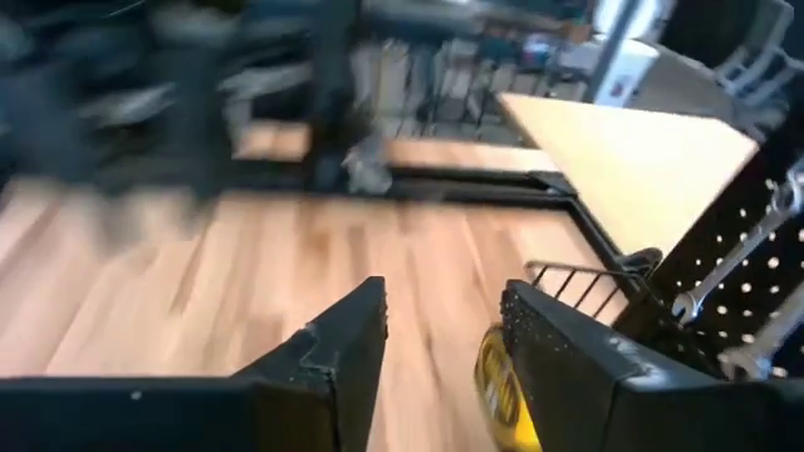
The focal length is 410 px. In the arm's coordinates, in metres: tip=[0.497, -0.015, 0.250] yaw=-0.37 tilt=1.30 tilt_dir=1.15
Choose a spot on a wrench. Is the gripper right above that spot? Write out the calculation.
Wrench: pixel (746, 359)
Going straight down, the gripper lands: below the picture
Offset right in the picture ~ 0.256 m
Offset up in the picture ~ 0.098 m
Picture right, in the arm's axes = (cos(yaw), sin(yaw)) = (cos(-0.37), sin(-0.37)) = (0.932, -0.362)
Picture up, in the arm's axes = (-sin(yaw), cos(yaw)) = (0.362, 0.932)
Move = offset right * picture right + offset up * picture up = 0.256 * (0.932, -0.362) + 0.098 * (0.362, 0.932) = (0.274, -0.001) m
New position = tip + move = (0.497, -0.015) + (0.274, -0.001) = (0.771, -0.016) m
Length of the move = sqrt(0.274**2 + (-0.001)**2) = 0.274 m
Lined up (within 0.02 m)? 0.274 >= 0.02, so no
